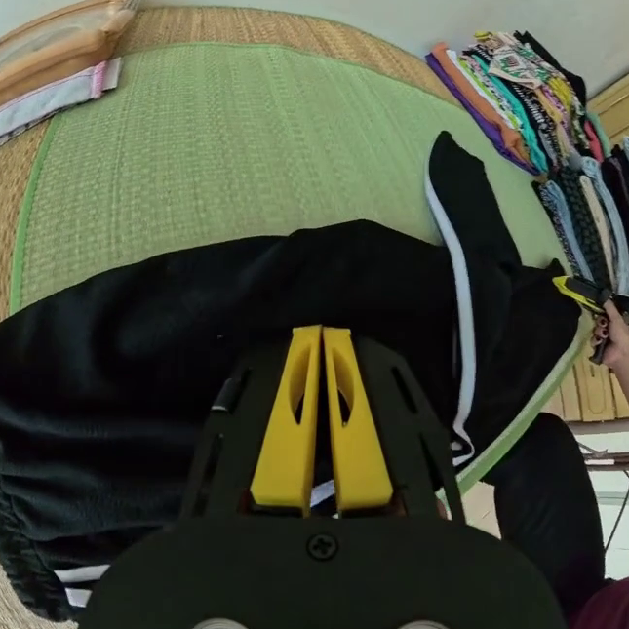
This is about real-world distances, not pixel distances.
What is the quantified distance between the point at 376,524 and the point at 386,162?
1.589ft

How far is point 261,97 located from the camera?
35.5cm

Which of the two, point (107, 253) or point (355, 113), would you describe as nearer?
point (107, 253)

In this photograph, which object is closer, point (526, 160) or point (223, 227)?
point (223, 227)

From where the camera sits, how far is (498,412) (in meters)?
0.32

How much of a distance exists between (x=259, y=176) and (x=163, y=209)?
121 mm

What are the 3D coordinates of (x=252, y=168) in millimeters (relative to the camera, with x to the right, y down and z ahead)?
(-77, -180, 308)

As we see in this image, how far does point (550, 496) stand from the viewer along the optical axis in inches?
11.40

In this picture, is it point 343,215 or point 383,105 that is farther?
point 383,105

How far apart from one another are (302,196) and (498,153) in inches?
32.48

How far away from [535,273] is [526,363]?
0.789 ft

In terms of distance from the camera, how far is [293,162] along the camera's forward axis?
33.5 centimetres

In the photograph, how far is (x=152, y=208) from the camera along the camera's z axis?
0.815 feet

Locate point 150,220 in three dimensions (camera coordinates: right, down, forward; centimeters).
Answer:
(-16.6, -9.7, 24.4)

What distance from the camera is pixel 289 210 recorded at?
310mm

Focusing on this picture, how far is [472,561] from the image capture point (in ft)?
0.12

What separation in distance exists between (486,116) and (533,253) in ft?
1.65

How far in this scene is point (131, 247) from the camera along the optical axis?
0.23m

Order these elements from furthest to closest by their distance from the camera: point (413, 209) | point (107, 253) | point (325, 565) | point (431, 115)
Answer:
point (431, 115) > point (413, 209) > point (107, 253) > point (325, 565)

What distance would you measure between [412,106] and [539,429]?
76.0 centimetres

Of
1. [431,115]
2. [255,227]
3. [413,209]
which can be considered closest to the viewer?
[255,227]

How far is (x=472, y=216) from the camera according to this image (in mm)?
439

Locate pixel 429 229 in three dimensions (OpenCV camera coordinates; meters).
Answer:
(0.180, -0.137, 0.402)
